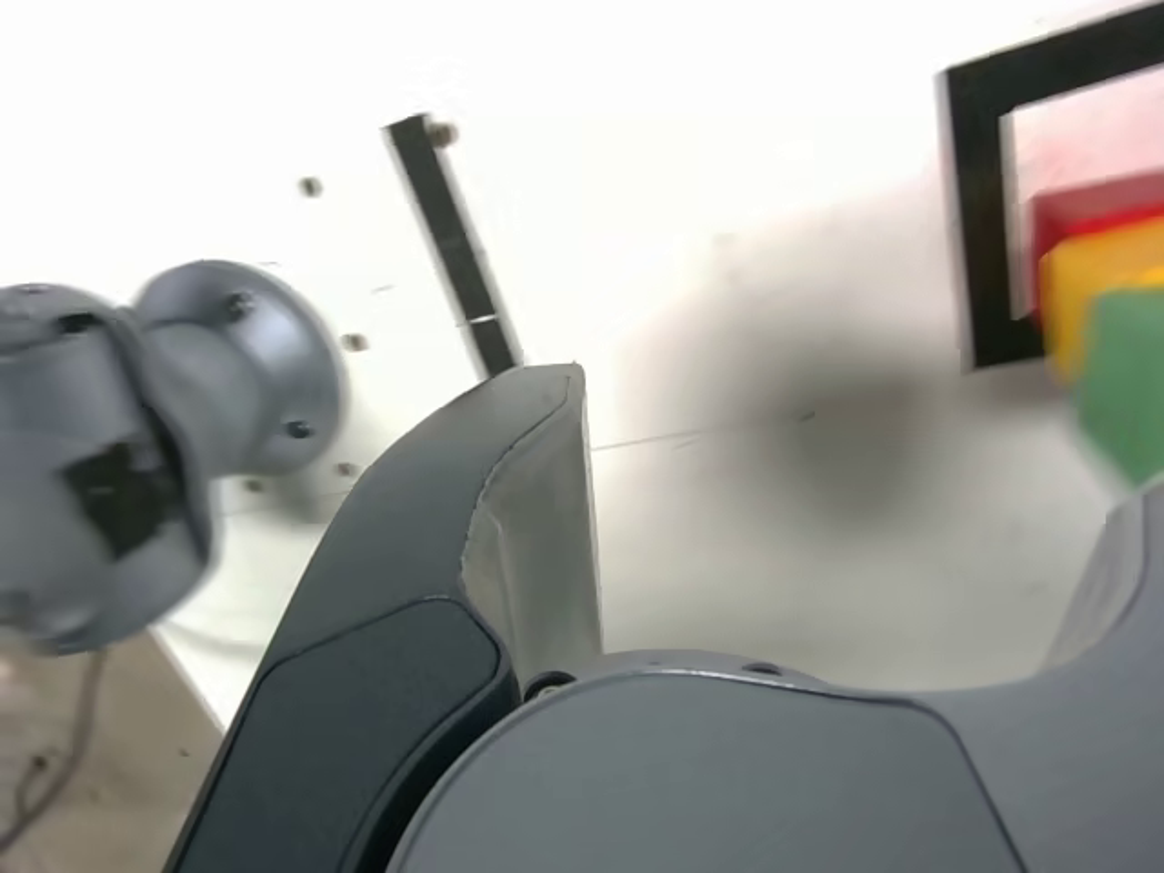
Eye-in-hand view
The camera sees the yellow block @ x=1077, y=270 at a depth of 19.2 cm.
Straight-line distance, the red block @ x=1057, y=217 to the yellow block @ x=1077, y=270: 4.3 cm.
